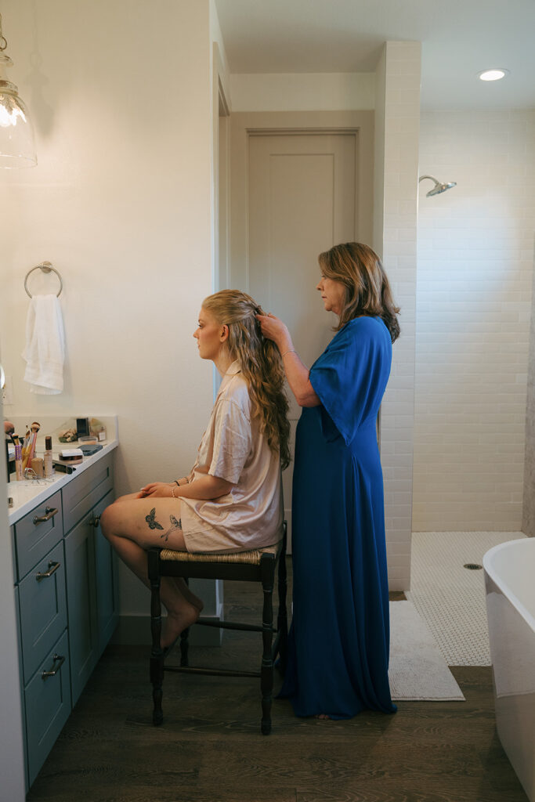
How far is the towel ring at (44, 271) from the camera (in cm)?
247.1
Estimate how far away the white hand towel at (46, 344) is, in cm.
245.7
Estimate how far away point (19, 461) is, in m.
1.937
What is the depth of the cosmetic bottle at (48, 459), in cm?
193.9
